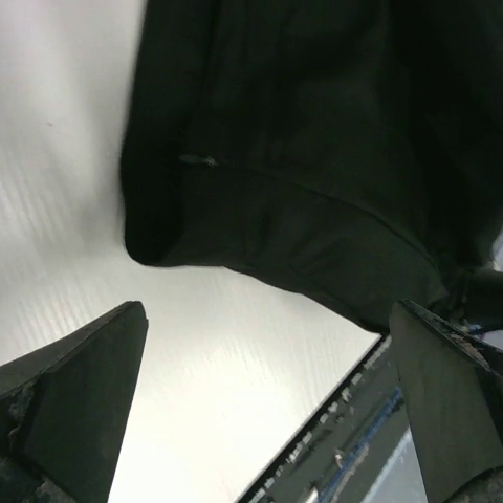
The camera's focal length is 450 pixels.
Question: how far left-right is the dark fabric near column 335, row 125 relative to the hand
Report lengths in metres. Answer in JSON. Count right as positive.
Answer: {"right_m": 0.032}

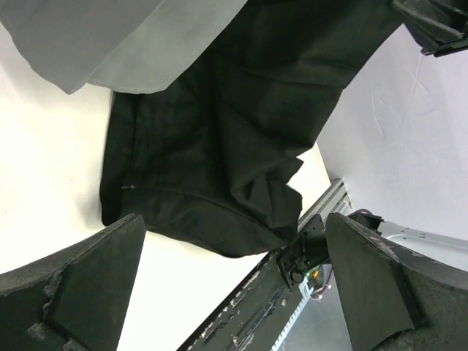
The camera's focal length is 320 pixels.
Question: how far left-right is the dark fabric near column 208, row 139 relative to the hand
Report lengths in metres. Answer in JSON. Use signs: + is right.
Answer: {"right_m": -0.035}

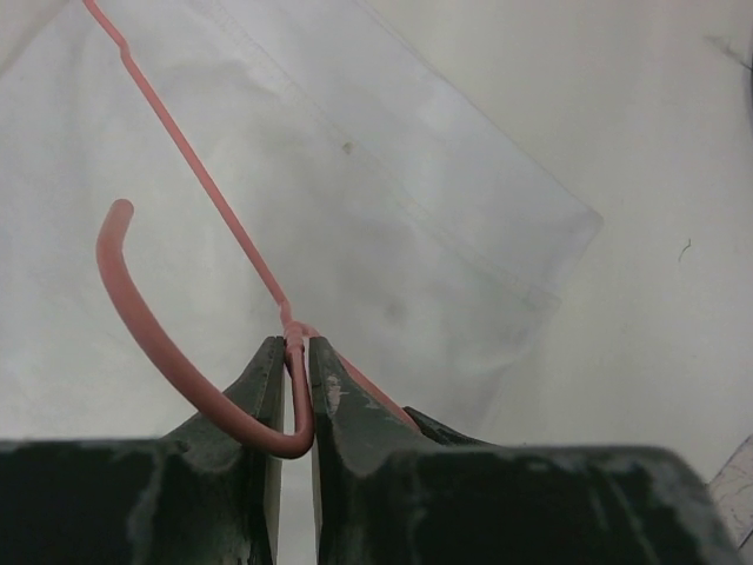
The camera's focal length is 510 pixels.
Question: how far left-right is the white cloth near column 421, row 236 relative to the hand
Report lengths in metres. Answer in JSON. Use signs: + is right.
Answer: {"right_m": 0.072}

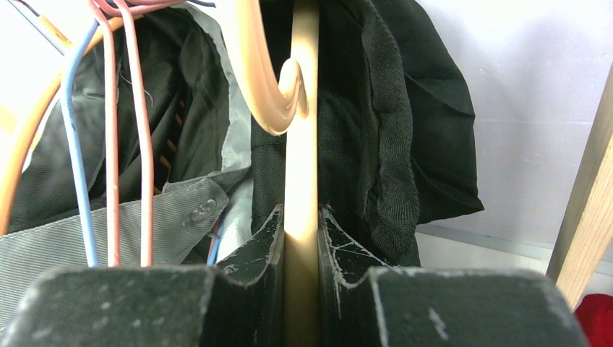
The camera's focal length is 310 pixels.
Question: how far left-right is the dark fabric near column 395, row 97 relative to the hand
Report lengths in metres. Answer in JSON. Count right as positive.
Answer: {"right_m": 0.042}

